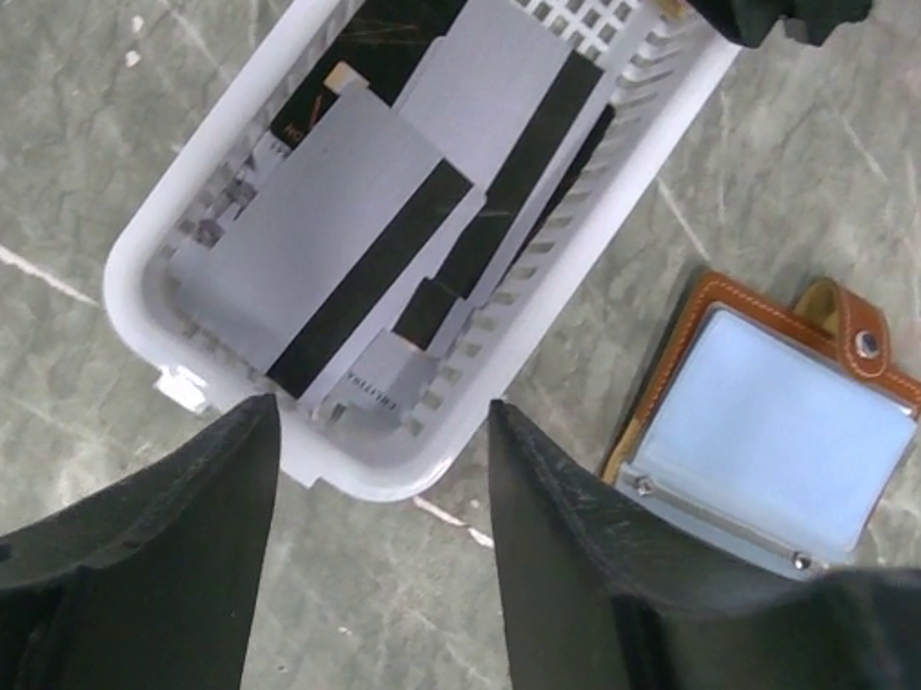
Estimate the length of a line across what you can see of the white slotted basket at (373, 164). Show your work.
Actual size ≈ 10.8 cm
Edges: (242, 70), (566, 302)
Apparent size = sqrt((566 - 242)^2 + (302 - 70)^2) = 398 px
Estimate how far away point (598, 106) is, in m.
0.251
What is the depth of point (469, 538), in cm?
26.4
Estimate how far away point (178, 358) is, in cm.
20.9
